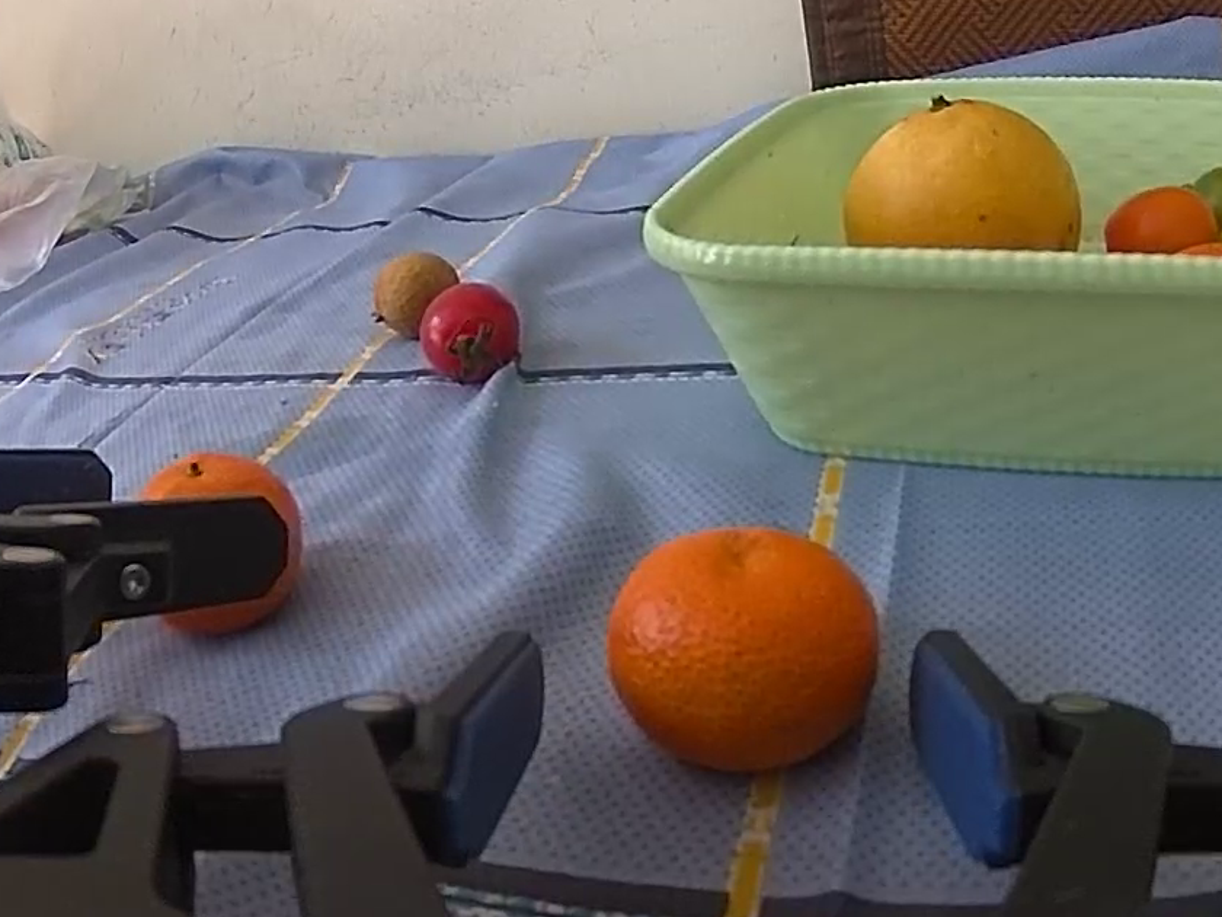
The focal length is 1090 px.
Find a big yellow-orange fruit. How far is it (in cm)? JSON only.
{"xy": [984, 176], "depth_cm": 25.6}
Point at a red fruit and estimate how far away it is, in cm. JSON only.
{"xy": [467, 335], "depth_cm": 28.6}
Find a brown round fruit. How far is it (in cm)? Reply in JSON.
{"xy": [410, 281], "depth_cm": 32.2}
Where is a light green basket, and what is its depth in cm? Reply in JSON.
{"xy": [1001, 361], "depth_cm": 20.3}
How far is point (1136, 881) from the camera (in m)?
0.064
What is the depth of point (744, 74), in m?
0.519
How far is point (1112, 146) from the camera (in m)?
0.324
